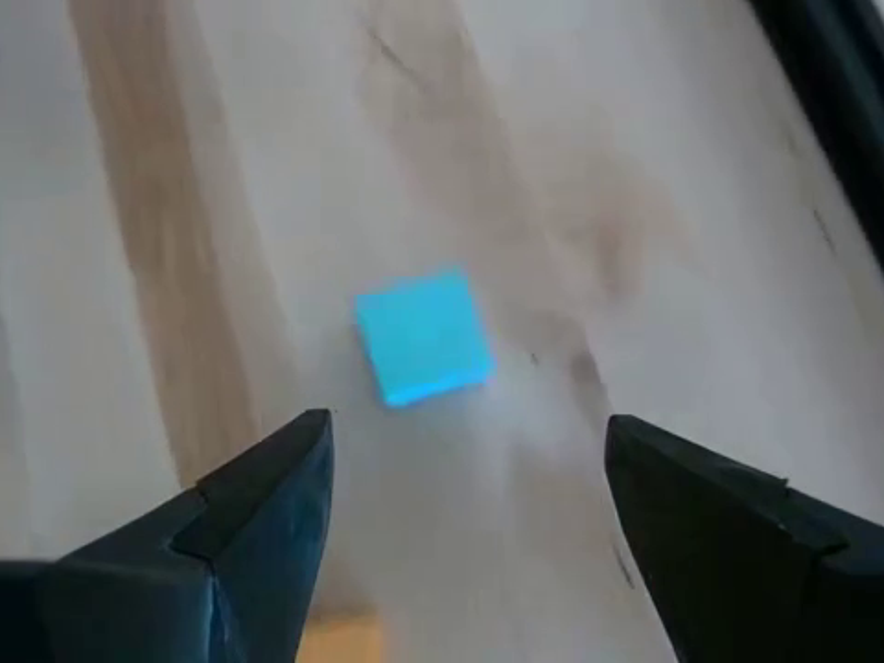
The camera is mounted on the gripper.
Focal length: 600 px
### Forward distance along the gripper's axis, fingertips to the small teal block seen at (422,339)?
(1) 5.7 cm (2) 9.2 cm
1

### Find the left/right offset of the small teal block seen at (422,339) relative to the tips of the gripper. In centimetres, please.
Left 1.0 cm

